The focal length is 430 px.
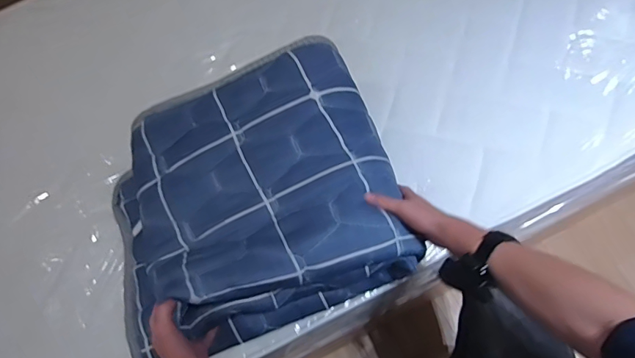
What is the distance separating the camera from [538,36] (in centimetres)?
98.5

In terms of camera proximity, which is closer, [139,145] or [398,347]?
[139,145]

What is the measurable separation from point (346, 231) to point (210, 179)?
0.266 meters

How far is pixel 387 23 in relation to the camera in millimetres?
1108

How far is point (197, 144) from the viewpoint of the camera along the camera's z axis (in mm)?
790

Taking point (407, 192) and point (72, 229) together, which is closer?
point (407, 192)

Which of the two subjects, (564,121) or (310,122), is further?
(564,121)

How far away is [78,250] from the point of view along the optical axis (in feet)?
3.010

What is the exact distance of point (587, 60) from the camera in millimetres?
940

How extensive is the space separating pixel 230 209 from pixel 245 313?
0.569 ft

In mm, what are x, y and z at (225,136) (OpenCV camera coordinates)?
(-165, -75, 774)

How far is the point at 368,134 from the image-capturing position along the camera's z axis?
2.511ft

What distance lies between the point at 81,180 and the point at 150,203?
306mm

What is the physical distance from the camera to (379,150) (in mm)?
766

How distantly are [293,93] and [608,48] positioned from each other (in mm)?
694

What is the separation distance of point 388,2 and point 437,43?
0.182 meters

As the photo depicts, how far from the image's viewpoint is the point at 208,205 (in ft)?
2.436

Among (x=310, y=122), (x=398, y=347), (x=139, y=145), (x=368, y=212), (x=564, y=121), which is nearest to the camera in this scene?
(x=368, y=212)

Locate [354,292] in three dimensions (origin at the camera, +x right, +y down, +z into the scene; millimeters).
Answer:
(64, 195, 734)

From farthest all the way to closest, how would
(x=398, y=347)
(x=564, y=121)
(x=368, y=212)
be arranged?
(x=398, y=347), (x=564, y=121), (x=368, y=212)

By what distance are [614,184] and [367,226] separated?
666 mm

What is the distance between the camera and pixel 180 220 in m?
0.747

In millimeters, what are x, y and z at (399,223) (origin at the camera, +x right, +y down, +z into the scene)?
(127, 69, 665)
